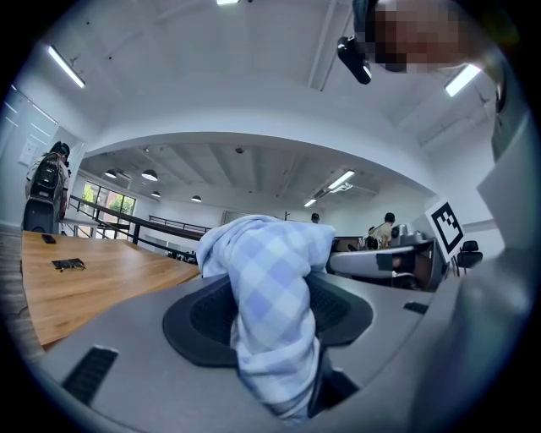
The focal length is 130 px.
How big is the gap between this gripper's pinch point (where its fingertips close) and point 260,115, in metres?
1.794

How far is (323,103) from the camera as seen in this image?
57.63 inches

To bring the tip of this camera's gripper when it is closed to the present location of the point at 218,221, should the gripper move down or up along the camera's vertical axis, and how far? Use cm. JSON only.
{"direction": "down", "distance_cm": 37.8}

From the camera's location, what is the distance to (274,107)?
1.402 metres

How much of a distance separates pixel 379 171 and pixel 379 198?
2698 millimetres

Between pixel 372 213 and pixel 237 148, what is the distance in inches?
175.15

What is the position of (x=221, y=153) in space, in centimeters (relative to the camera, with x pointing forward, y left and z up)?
(416.4, 171.4, 213.6)

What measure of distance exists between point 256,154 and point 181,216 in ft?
17.411

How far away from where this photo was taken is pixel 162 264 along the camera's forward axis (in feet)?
2.311

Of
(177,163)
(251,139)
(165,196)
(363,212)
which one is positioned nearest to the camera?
(251,139)

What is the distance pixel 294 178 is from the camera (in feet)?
16.639

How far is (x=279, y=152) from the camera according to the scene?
12.211ft

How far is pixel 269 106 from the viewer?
1.402 metres

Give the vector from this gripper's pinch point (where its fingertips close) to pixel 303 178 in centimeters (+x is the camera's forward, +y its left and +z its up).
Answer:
(489.7, -137.9, 145.2)

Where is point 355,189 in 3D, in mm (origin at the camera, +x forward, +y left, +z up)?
(3570, -2749, 767)

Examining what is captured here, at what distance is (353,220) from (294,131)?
14.604ft

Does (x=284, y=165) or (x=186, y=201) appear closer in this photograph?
(x=284, y=165)

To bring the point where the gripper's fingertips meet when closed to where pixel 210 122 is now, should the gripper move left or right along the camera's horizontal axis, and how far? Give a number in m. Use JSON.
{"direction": "left", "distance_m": 0.737}

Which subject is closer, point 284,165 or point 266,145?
point 266,145

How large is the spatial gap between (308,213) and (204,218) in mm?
5712

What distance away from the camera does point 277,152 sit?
3736mm

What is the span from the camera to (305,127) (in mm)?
1354

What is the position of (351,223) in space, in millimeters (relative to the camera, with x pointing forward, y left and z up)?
(4523, -3249, -420)

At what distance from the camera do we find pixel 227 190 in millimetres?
6772

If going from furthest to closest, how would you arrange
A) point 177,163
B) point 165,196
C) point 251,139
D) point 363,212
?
point 165,196 > point 177,163 > point 363,212 > point 251,139

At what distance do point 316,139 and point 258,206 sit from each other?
570.4 centimetres

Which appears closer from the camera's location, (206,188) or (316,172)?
(316,172)
